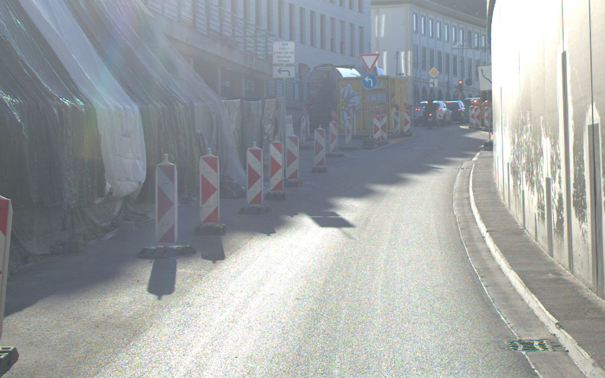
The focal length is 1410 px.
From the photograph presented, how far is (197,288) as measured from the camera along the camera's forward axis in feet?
48.9

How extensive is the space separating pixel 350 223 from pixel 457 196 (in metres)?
7.04

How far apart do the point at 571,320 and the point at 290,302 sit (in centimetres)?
313

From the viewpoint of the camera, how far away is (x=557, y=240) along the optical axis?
57.1 feet

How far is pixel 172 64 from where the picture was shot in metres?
29.4

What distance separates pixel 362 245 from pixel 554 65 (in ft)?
13.6

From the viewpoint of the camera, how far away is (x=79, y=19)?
23543 mm

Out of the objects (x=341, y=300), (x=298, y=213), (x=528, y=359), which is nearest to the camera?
(x=528, y=359)

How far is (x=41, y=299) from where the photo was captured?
13879mm

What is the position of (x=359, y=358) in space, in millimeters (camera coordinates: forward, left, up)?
(10405, -421, -1244)

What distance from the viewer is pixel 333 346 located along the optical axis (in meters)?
11.0

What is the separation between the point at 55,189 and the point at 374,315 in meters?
6.03

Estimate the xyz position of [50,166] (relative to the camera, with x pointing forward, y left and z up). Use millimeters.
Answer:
(17290, 3069, 278)

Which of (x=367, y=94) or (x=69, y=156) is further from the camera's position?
(x=367, y=94)

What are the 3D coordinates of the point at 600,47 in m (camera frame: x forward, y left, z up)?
(13.00, -2.76, 1.30)

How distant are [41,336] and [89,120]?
8260 millimetres

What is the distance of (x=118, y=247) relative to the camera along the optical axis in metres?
19.6

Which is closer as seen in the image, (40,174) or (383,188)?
(40,174)

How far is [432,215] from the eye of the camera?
25.4 meters

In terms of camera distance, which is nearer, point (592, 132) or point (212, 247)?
point (592, 132)

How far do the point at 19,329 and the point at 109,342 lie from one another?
43.3 inches

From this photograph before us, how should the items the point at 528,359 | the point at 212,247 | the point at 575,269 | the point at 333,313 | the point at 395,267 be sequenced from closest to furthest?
the point at 528,359 → the point at 333,313 → the point at 575,269 → the point at 395,267 → the point at 212,247

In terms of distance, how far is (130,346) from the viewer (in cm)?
1093
